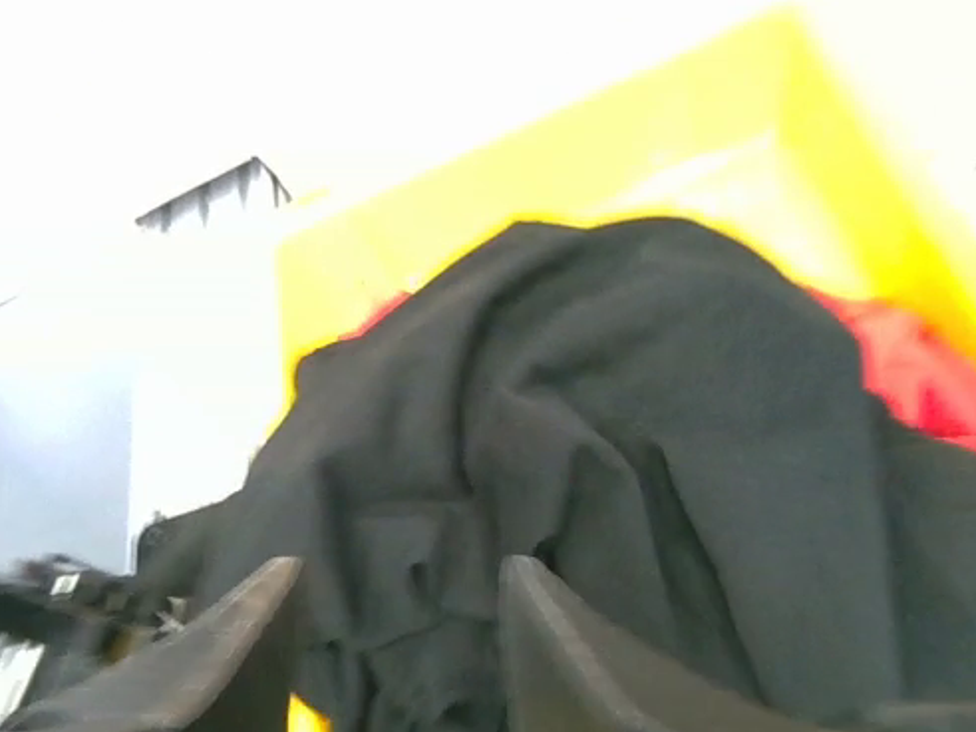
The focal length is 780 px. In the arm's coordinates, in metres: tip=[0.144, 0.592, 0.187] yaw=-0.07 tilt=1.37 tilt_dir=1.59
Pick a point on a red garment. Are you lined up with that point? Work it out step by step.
Red garment: pixel (933, 388)
Where the gripper would land if lowered vertically: (587, 720)
Error right in the picture ≈ 0.119 m
Error up in the picture ≈ 0.071 m
Picture right, in the arm's axes = (cos(yaw), sin(yaw)) = (cos(-0.07), sin(-0.07)) = (0.998, -0.070)
Picture up, in the arm's axes = (-sin(yaw), cos(yaw)) = (0.070, 0.998)
Move = error right × picture right + error up × picture up = 0.119 × (0.998, -0.070) + 0.071 × (0.070, 0.998) = (0.124, 0.063) m
Goal = tip + move = (0.144, 0.592) + (0.124, 0.063) = (0.268, 0.655) m
Length of the move = √(0.124² + 0.063²) = 0.139 m
Lined up (within 0.02 m)? 0.139 ≥ 0.02, so no
